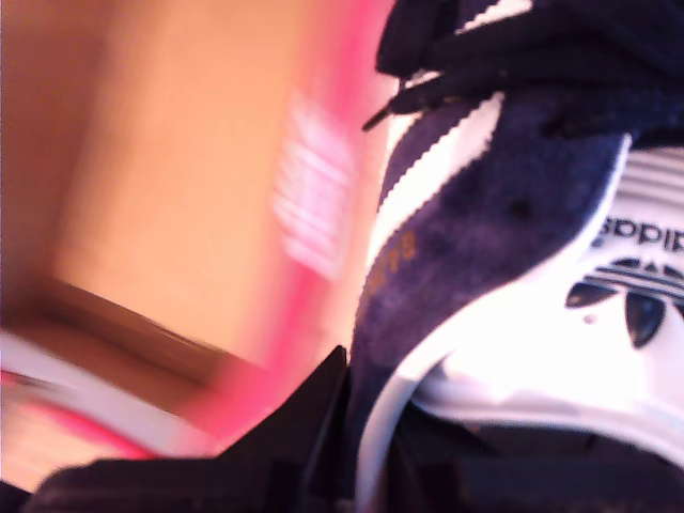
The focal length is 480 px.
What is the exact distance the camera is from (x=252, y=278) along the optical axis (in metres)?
0.360

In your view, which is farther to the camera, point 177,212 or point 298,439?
point 177,212

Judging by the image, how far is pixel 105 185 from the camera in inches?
14.99

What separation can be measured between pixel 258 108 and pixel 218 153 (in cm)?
4.5

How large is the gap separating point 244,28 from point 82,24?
0.110 meters

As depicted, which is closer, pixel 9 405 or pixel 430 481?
pixel 430 481

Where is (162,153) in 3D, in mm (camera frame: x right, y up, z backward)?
(-143, 80, -376)

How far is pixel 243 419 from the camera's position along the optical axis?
13.18 inches

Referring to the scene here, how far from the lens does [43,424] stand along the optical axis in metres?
0.381

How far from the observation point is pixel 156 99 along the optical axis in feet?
1.220

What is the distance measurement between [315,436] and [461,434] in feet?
0.083

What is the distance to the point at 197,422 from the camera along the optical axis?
34.0 cm

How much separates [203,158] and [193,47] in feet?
0.269

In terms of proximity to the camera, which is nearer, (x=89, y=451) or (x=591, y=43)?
(x=591, y=43)

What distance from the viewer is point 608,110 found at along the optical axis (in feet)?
0.246

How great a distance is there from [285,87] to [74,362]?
25.9 cm

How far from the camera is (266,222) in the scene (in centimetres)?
36.0

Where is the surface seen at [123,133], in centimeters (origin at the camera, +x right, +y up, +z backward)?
(-17.3, 9.5, -37.6)

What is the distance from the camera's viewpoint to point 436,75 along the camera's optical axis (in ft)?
0.295

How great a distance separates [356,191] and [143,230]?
0.173 m

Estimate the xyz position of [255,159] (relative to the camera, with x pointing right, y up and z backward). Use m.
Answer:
(-0.069, 0.072, -0.361)
